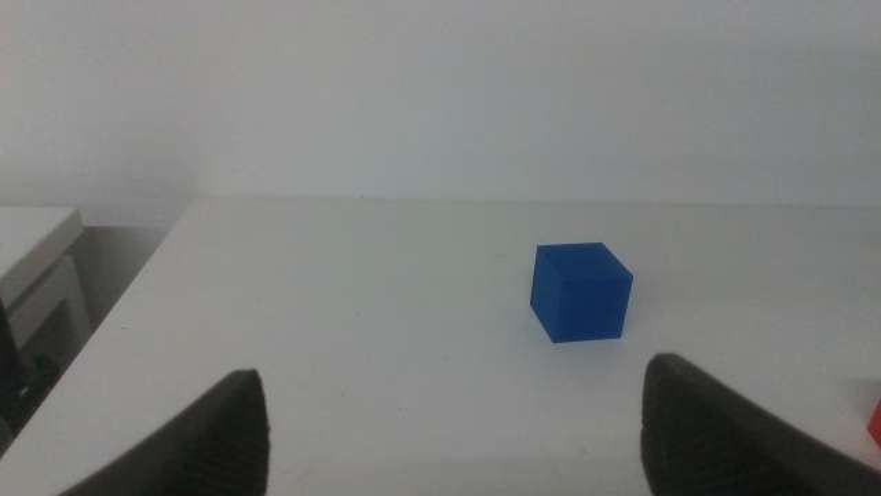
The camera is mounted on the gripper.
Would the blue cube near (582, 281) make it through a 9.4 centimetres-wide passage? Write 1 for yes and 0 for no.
1

